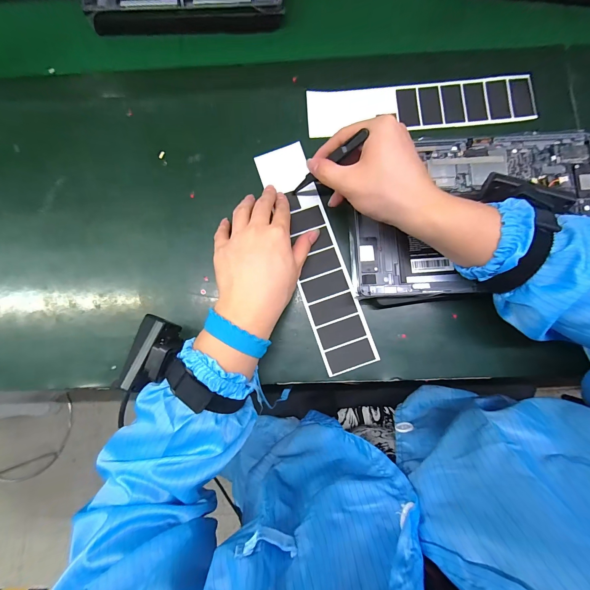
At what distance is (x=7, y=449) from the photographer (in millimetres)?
991

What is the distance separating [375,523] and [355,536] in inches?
0.70

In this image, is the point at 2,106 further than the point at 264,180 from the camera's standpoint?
Yes

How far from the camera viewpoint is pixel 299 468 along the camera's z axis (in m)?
0.30

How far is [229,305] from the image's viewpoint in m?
0.26

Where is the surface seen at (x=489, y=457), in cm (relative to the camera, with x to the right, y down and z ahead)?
(14.0, 11.7, 20.8)

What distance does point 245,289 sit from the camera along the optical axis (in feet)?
0.85

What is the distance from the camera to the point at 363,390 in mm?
499

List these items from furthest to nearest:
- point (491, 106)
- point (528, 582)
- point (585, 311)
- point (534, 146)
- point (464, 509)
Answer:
1. point (491, 106)
2. point (534, 146)
3. point (585, 311)
4. point (464, 509)
5. point (528, 582)

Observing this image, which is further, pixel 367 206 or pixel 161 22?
pixel 161 22

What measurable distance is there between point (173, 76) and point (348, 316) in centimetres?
37.6

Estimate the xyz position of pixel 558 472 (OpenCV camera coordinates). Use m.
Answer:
(0.175, 0.117, 0.192)

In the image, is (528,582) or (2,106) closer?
(528,582)

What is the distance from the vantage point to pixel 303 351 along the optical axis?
1.035ft

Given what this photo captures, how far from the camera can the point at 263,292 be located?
0.26 m

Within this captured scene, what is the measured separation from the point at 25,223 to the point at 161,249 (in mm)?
165

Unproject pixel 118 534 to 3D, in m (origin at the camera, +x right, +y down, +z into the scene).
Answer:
(-0.141, 0.191, 0.231)

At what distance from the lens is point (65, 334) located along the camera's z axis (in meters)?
0.33

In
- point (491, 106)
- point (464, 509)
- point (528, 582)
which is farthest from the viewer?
point (491, 106)

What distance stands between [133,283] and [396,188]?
29.4 centimetres

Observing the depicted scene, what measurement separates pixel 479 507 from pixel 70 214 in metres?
0.47

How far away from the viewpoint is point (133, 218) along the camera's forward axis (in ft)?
1.11

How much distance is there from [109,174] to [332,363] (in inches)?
13.68
